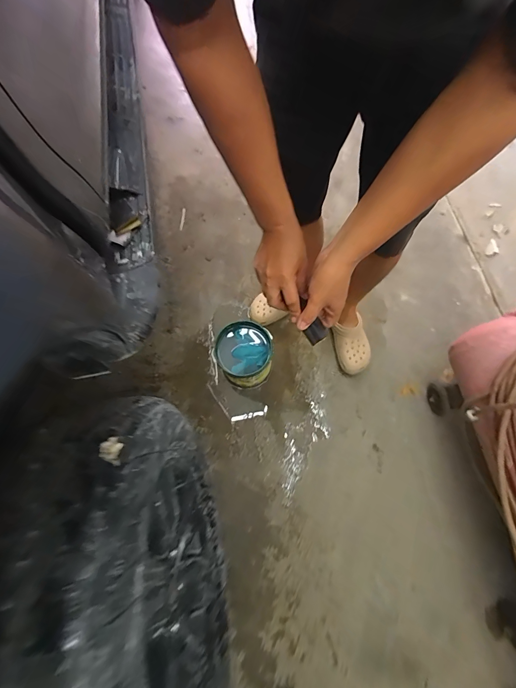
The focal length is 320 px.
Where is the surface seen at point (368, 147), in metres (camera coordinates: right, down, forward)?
(0.211, -0.377, 0.603)

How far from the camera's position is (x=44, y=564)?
342 millimetres

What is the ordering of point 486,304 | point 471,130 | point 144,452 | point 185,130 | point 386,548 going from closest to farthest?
point 471,130
point 144,452
point 386,548
point 486,304
point 185,130

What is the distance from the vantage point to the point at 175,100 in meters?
1.580

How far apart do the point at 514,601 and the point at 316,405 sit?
2.357ft

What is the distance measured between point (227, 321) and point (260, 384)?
0.271 metres

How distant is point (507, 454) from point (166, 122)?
1883 millimetres

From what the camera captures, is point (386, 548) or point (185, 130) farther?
point (185, 130)

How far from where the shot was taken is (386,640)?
0.882 metres

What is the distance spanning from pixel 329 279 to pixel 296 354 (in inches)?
26.58

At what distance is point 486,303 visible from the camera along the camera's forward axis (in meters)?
1.188

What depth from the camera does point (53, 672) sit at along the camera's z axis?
0.960 feet

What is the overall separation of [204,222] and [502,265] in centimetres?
112.2

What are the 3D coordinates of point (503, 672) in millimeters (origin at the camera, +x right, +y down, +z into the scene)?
(636, 852, 843)

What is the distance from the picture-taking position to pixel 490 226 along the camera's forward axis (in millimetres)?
1118

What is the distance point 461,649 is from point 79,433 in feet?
3.672

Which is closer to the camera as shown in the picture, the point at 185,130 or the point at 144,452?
the point at 144,452

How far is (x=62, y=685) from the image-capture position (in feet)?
0.951

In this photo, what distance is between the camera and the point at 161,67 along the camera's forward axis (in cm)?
152.1

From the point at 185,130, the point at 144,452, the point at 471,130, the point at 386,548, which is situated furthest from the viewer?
the point at 185,130

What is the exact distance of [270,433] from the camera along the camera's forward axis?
1.061 m

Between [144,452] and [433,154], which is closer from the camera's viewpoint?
[433,154]

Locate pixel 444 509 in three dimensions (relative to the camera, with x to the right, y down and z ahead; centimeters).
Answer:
(54.6, 48.4, 94.5)
